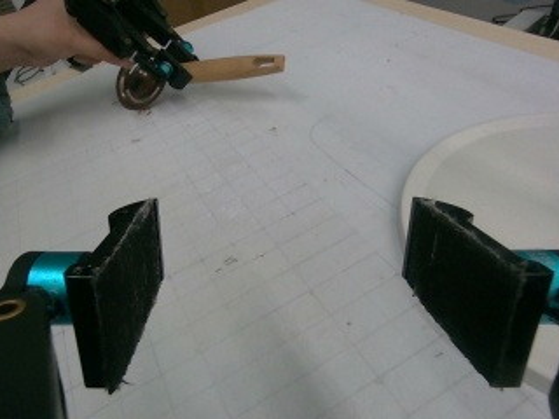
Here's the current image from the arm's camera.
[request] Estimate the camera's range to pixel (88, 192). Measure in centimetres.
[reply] 31.3 cm.
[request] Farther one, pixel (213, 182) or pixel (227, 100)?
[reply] Pixel (227, 100).
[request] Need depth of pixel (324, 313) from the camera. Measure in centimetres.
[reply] 21.3 cm.
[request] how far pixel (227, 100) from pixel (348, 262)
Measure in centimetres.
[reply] 23.4 cm.
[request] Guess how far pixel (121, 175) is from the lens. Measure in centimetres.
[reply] 32.4 cm.
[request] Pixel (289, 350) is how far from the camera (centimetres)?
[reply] 20.0 cm.
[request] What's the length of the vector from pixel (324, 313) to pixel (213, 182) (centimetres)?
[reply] 14.2 cm.
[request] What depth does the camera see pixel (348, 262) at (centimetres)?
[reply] 23.4 cm.
